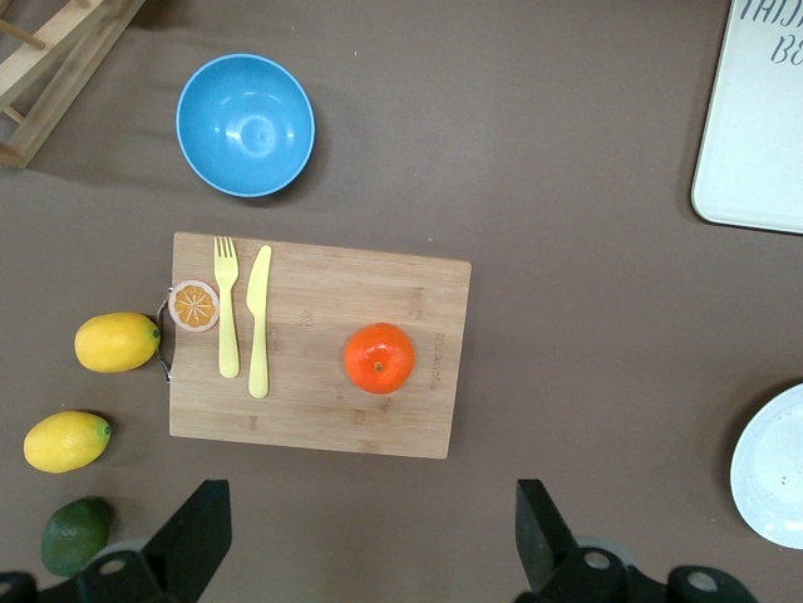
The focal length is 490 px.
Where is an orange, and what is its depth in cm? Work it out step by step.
Pixel: (380, 352)
Edges: (354, 383), (405, 333)
Apparent span = sqrt((405 - 354)^2 + (383 - 333)^2) = 71 px
Actual span: about 7.5 cm
Depth = focal length * actual span / apparent span = 490 * 7.5 / 71 = 51.8 cm
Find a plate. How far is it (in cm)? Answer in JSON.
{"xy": [768, 455], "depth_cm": 60.3}
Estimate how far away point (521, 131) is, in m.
0.54
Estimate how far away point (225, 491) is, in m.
0.15
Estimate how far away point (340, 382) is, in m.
0.56
